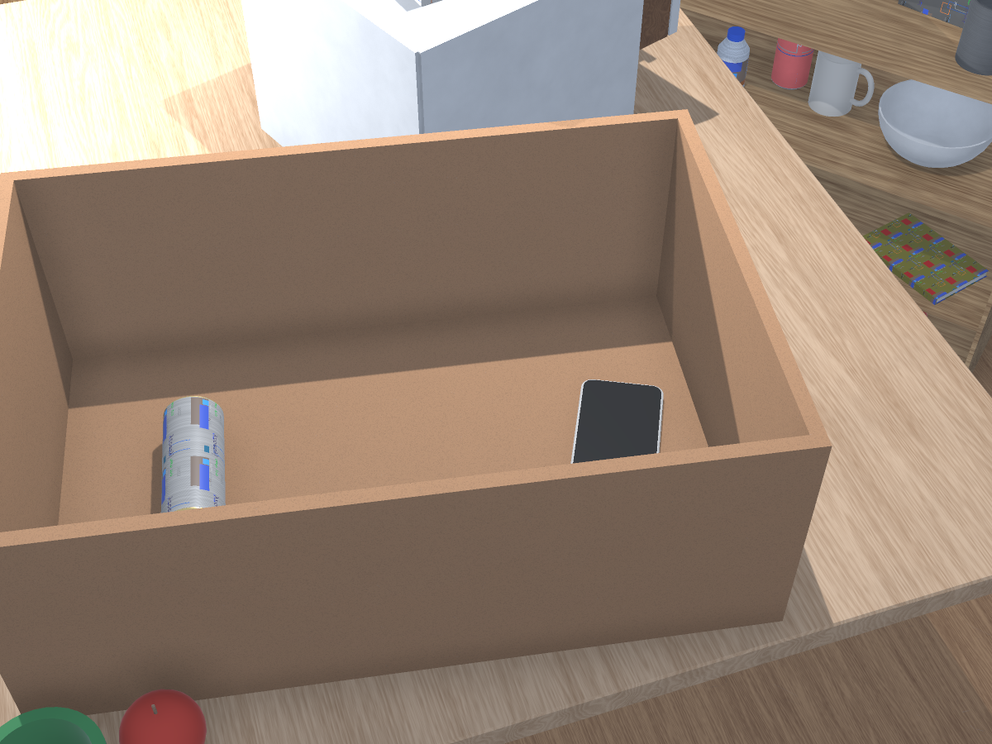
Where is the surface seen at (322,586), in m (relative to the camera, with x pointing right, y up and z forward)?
(-0.124, -0.153, 0.950)

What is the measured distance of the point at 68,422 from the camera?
48.28 inches

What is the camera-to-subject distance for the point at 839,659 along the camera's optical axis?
2116 mm

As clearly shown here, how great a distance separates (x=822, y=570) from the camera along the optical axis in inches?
43.95

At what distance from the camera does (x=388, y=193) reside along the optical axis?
3.923 feet

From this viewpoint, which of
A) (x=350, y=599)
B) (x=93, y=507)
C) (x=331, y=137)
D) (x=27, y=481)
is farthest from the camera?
(x=331, y=137)

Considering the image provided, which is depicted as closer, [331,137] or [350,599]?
[350,599]

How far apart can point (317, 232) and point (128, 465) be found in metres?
0.269

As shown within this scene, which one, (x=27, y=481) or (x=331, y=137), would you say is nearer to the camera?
(x=27, y=481)

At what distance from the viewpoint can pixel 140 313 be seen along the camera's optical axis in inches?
49.36

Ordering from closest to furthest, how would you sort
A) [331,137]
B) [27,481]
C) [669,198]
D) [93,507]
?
[27,481] < [93,507] < [669,198] < [331,137]

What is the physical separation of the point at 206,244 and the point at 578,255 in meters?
0.351

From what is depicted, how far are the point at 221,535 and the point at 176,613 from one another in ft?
0.312

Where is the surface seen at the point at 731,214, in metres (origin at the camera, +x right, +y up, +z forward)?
(0.193, 0.129, 1.094)

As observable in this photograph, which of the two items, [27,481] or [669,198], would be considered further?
[669,198]

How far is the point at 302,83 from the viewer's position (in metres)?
1.397

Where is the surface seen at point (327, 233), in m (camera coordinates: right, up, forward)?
(-0.154, 0.127, 1.219)

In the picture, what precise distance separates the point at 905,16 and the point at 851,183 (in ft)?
1.455

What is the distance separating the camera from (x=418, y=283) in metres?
1.280

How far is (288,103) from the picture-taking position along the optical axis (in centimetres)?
145.1

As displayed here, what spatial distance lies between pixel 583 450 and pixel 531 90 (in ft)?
1.218

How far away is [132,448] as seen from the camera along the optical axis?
3.952 feet

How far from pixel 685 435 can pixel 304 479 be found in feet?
1.137
